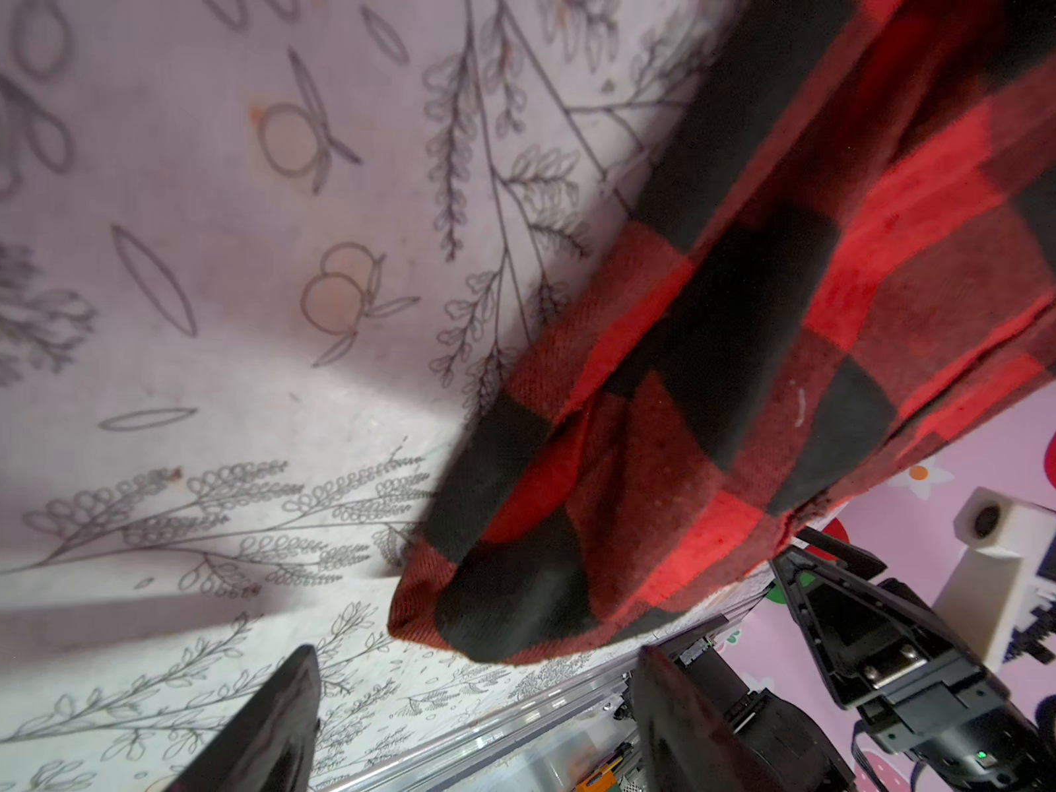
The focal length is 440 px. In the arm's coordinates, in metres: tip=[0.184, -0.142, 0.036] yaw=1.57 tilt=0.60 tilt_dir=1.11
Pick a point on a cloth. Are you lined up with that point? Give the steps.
Cloth: pixel (868, 265)
Spot straight below the gripper: (445, 608)
Offset right in the image ≈ 0.095 m
Offset up in the image ≈ 0.062 m
Image right, in the arm's axes = (cos(yaw), sin(yaw)) = (cos(1.57), sin(1.57)) = (0.001, 1.000)
Image up, in the arm's axes = (-sin(yaw), cos(yaw)) = (-1.000, 0.001)
Move = offset right × image right + offset up × image up = 0.095 × (0.001, 1.000) + 0.062 × (-1.000, 0.001) = (-0.062, 0.095) m
Target = tip + move = (0.184, -0.142) + (-0.062, 0.095) = (0.122, -0.047) m
Length of the move = √((-0.062)² + 0.095²) = 0.113 m
Lined up (within 0.02 m)? 0.113 ≥ 0.02, so no
